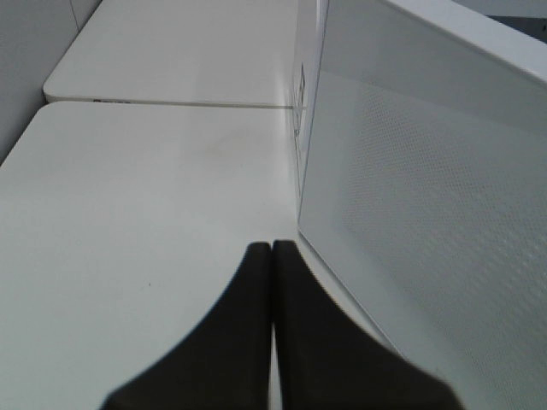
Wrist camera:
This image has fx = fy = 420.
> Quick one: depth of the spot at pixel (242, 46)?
73.6 cm
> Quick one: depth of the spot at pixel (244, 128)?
56.0 cm
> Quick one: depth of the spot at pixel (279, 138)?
54.6 cm
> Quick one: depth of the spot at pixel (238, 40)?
75.3 cm
